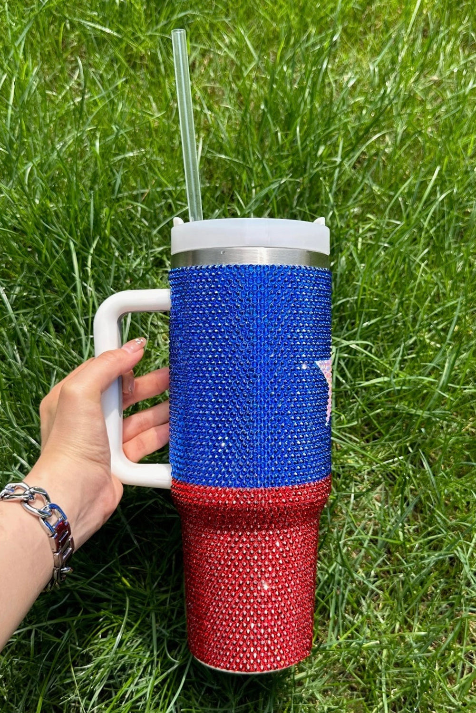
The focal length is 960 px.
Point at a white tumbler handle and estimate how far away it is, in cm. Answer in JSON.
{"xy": [114, 390], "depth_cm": 62.8}
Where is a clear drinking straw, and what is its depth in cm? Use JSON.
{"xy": [186, 124], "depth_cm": 61.6}
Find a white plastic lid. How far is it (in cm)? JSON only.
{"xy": [250, 234], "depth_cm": 56.0}
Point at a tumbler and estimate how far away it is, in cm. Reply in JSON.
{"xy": [240, 428], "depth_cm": 56.9}
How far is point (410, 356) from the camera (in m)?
0.739
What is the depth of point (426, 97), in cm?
79.9
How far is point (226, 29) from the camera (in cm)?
81.1
